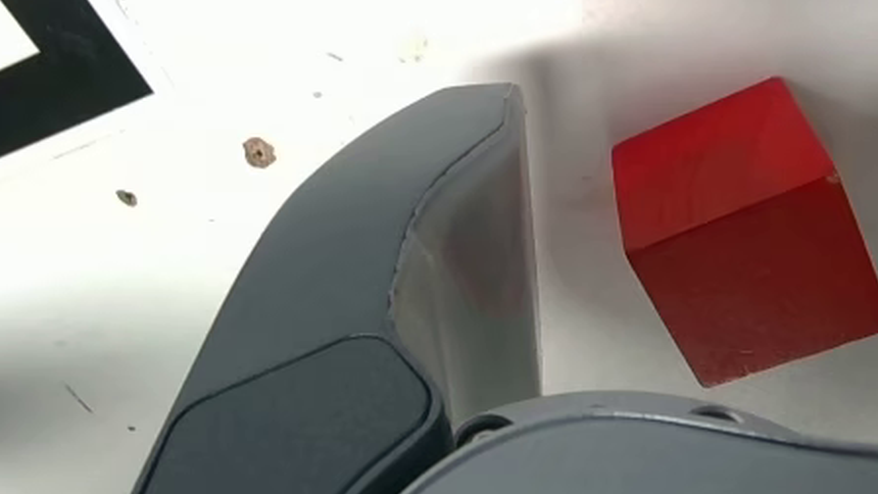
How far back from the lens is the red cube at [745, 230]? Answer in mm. 136 mm.
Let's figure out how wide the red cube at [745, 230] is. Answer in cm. 3.9 cm.
